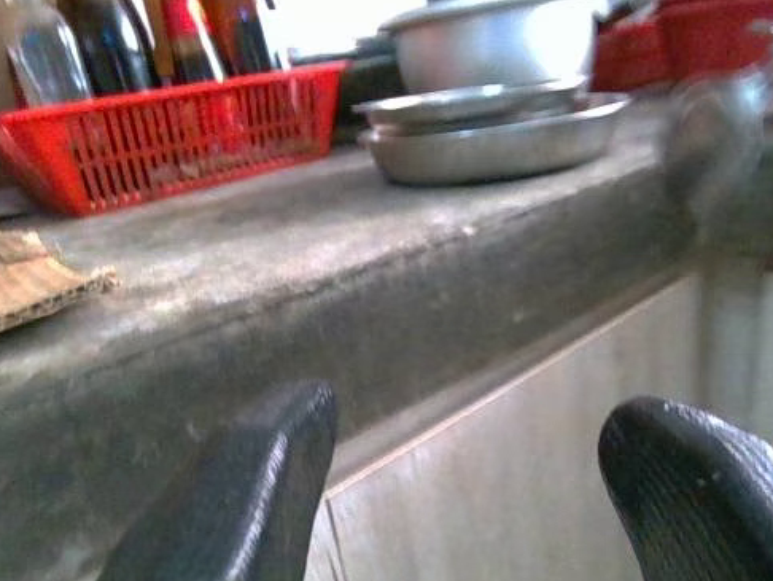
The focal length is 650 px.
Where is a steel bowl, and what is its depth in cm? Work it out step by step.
Position in the image: (522, 34)
Opposite edges: (398, 52), (595, 23)
Size in the image = √((595 − 398)² + (52 − 23)²) = 199 px
Actual size ≈ 19.2 cm
Depth = focal length × actual size / size in the image = 650 × 19.2 / 199 = 62.7 cm
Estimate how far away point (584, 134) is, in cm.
39.6
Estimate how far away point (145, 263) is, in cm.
34.1
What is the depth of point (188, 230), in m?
0.408
